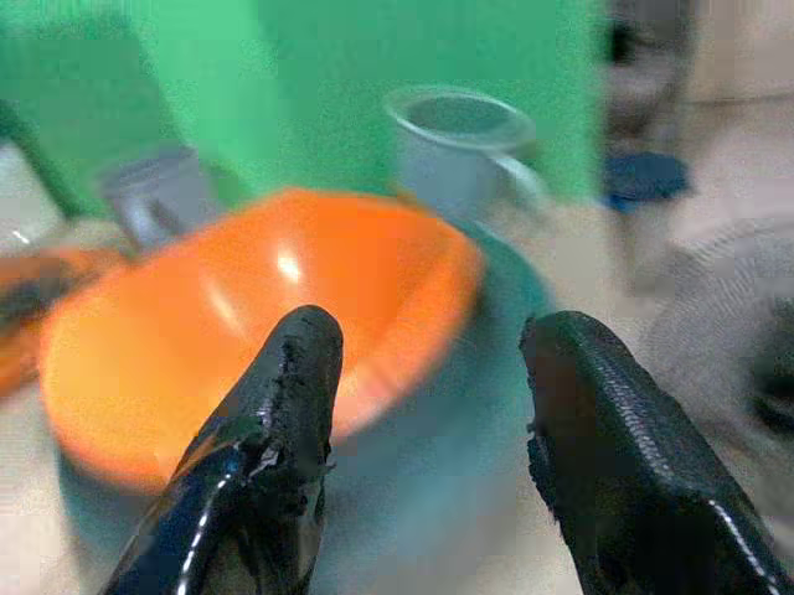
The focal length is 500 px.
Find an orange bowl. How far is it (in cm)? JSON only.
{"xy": [262, 311], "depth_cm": 29.4}
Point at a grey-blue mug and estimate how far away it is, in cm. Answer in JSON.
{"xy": [465, 143], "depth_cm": 28.2}
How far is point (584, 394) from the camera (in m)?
0.073
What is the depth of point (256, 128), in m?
0.408
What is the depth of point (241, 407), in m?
0.067
